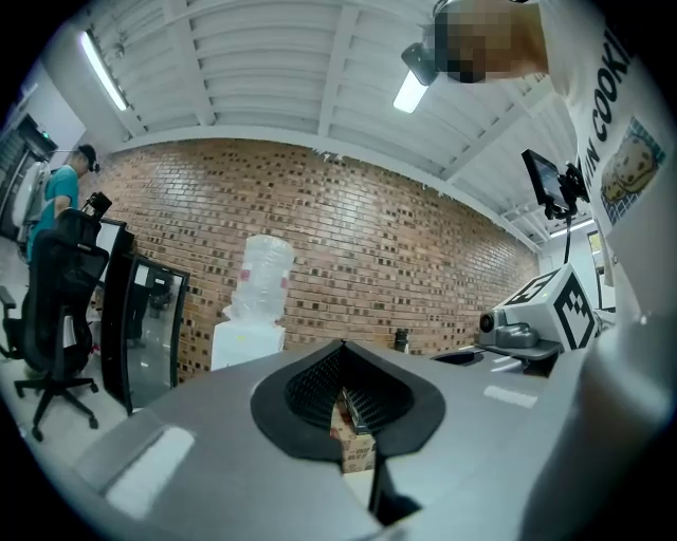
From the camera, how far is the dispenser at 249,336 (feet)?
Around 1.9 feet.
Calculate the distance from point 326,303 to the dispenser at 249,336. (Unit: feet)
Around 1.9 feet.
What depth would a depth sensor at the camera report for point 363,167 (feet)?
Around 4.6 feet.
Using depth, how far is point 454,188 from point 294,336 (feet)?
Around 8.1 feet.
